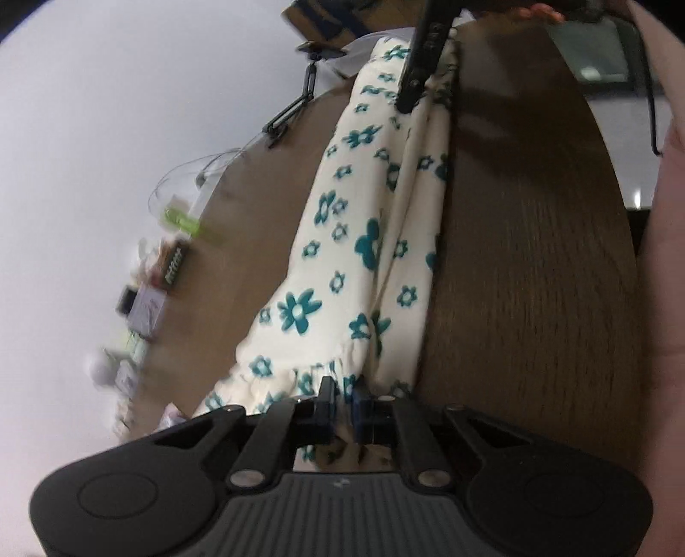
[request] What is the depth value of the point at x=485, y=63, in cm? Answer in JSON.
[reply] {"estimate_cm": 22.3}
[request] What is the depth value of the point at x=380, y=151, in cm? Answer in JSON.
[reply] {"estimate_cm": 20.7}
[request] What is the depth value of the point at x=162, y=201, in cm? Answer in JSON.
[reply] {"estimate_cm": 66.6}
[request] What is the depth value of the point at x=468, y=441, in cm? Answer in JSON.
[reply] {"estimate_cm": 7.4}
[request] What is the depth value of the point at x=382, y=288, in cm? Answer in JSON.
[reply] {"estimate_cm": 18.0}
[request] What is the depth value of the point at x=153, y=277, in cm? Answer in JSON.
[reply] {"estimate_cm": 61.8}
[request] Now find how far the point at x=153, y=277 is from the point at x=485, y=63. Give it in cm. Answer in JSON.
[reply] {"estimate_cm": 70.0}
